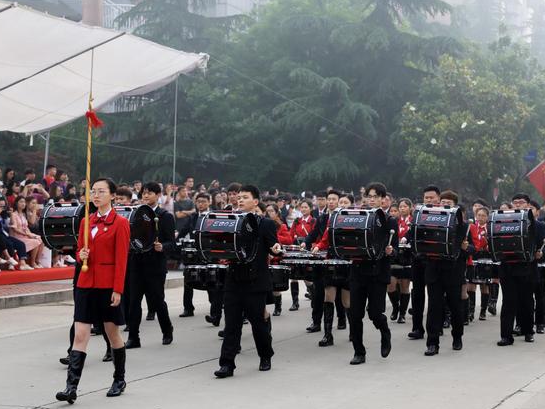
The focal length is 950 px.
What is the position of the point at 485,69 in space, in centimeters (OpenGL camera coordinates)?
(968, 614, -4293)

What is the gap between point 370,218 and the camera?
10125mm

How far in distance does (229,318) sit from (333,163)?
29.9m

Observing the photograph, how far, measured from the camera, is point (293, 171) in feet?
138

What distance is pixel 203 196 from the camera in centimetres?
1418

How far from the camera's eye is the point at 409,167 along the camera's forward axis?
39.6m

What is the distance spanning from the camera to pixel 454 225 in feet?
35.2

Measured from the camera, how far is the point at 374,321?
10370 mm

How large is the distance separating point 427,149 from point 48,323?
26.3m

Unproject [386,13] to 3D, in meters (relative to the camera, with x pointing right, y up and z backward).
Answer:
(5.02, 8.41, -41.64)

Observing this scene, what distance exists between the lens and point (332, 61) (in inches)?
1668

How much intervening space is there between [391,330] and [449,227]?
282cm

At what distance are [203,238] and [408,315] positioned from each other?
642cm

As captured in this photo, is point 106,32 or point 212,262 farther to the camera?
point 106,32

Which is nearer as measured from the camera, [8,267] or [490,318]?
[490,318]

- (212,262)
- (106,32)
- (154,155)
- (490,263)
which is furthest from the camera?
(154,155)

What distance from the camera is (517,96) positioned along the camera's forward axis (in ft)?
125

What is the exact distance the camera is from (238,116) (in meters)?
40.2

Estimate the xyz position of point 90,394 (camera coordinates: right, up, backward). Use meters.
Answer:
(-1.58, -1.65, -8.31)

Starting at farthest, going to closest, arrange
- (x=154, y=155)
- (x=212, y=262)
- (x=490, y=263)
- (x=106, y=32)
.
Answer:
(x=154, y=155), (x=106, y=32), (x=490, y=263), (x=212, y=262)

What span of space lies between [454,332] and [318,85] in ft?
93.3

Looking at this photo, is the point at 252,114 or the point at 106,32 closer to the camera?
the point at 106,32

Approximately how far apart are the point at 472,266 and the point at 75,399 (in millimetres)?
7739
